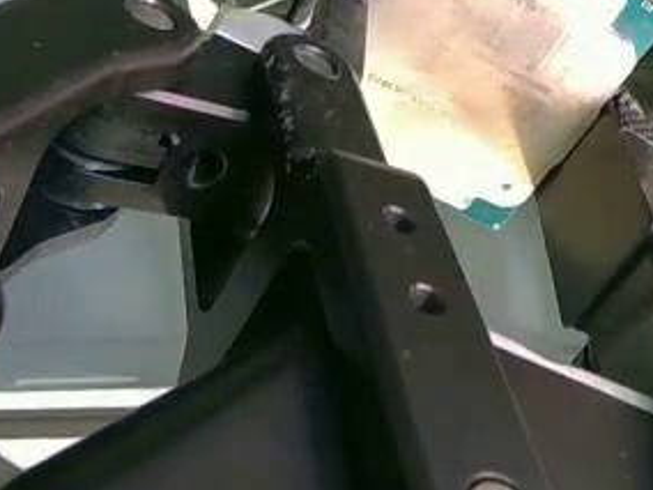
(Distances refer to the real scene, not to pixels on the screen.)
A straight line from the point at (210, 102) to the point at (529, 265) would be 19.7cm long.
As far as I can tell, the point at (405, 350) is 7.2cm from the camera.
Along the camera's viewing axis, the point at (509, 272) is 28.3cm out.
Depth comparison of the point at (502, 419) and the point at (210, 102): the farther is the point at (210, 102).
In this photo, of the point at (51, 205) and the point at (529, 265), the more distant one is the point at (529, 265).
